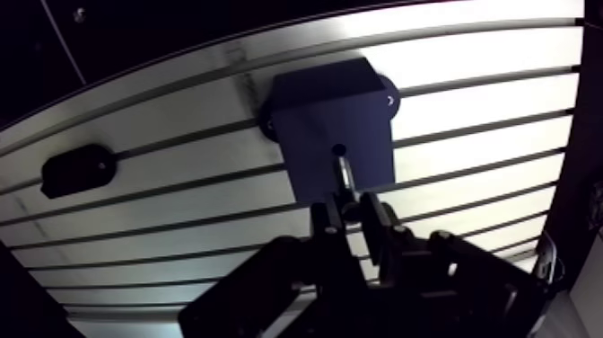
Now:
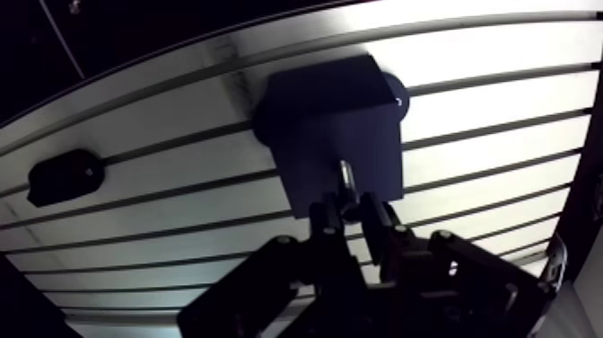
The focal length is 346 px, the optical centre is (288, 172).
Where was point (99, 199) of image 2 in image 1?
[108, 193]
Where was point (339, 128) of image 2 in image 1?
[337, 120]
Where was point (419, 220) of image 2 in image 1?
[411, 215]
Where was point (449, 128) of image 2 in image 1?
[437, 127]
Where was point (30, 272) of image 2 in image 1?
[34, 268]
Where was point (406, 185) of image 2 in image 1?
[397, 181]
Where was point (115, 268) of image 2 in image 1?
[120, 263]
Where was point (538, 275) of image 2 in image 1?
[530, 273]
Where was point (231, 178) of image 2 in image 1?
[236, 173]
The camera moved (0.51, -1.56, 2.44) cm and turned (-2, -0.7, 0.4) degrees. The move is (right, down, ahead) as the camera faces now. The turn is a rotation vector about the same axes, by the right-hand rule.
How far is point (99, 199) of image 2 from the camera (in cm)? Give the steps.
Match in image 1: (108, 193)
Lens distortion: too large to triangulate
Estimated depth ≈ 31.8 cm
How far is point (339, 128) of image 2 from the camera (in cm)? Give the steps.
Match in image 1: (337, 120)
Lens distortion: small
Corrected for the turn = (337, 120) rotated by (2, 0.7, -0.4) degrees = (341, 107)
Parallax in y = 107 − 128 = -21 px
Pixels from centre = 107 − 172 = -65 px
Depth = (focal length × move down − pixels from centre × move ahead) ÷ parallax = (346 × (-1.56) − (-65) × 2.44) ÷ (-21) = (-539.76 − (-158.6)) ÷ (-21) = -381.16 ÷ (-21) = 18.2 cm
